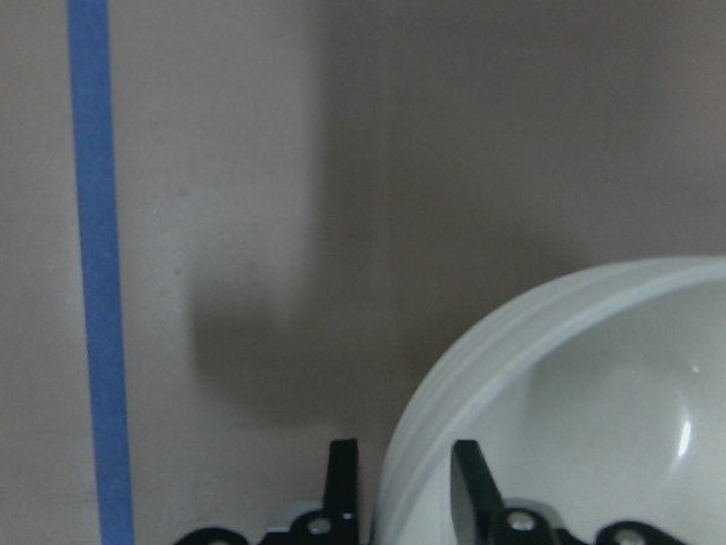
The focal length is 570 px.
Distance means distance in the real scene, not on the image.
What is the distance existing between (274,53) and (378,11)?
0.03 meters

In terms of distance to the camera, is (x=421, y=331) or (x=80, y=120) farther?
(x=421, y=331)

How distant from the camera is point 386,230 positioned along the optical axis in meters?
0.17

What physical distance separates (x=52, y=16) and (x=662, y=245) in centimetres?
18.9

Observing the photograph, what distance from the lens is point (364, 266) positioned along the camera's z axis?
0.17m

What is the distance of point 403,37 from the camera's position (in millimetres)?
157

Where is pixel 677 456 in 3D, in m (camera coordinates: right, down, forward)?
(0.103, 0.060, 0.186)

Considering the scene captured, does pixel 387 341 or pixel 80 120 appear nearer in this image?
pixel 80 120

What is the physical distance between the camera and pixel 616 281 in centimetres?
17.1

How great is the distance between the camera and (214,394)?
0.567 ft

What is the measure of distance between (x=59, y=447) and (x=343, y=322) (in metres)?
0.09

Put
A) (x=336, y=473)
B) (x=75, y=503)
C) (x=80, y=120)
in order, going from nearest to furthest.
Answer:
(x=336, y=473) → (x=80, y=120) → (x=75, y=503)

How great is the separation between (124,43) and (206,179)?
1.57 inches

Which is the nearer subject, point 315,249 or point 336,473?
point 336,473

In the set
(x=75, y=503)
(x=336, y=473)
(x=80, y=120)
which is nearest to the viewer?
(x=336, y=473)

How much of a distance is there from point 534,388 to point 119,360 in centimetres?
12.7

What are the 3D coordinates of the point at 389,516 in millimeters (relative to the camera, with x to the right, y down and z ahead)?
(6, 50, 117)

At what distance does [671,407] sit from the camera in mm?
184

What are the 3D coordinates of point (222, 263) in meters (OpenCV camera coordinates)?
(-0.041, -0.002, 0.164)

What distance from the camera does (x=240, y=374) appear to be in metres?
0.17

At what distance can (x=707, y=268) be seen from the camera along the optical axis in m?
0.17

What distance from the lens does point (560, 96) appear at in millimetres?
167

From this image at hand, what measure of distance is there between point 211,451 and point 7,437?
59 mm
